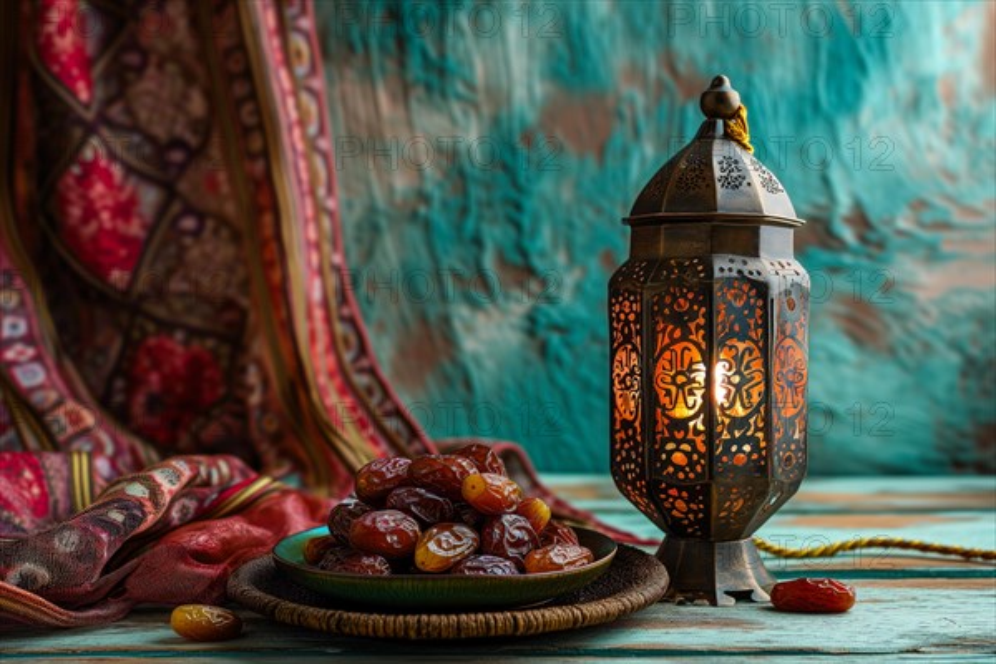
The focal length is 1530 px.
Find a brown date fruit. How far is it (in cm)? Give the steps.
Location: (812, 596)
Endpoints: (772, 595), (855, 596)
Size in pixels = sqrt((855 - 772)^2 + (596 - 595)^2) = 83 px
Actual size: about 4.4 cm
Distance from the camera = focal length * actual size / size in pixels = 1530 * 4.4 / 83 = 81.1 cm
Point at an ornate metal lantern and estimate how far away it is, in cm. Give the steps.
Location: (709, 356)
Endpoints: (709, 600), (719, 77)
Size in pixels = sqrt((719 - 709)^2 + (600 - 77)^2) = 523 px
Actual size: about 27.8 cm
Distance from the camera = focal length * actual size / size in pixels = 1530 * 27.8 / 523 = 81.3 cm
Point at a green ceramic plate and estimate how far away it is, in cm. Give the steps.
Location: (444, 583)
Endpoints: (278, 566), (603, 573)
Size in pixels = sqrt((603 - 278)^2 + (573 - 566)^2) = 325 px
Actual size: about 15.4 cm
Distance from the camera = focal length * actual size / size in pixels = 1530 * 15.4 / 325 = 72.5 cm
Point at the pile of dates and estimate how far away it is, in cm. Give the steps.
Location: (444, 523)
Endpoints: (331, 520), (570, 527)
Size in pixels = sqrt((570 - 331)^2 + (527 - 520)^2) = 239 px
Actual size: about 12.0 cm
Distance from the camera = focal length * actual size / size in pixels = 1530 * 12.0 / 239 = 76.8 cm
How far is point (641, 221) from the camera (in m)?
0.823
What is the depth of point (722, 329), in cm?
80.3
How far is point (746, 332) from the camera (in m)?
0.806
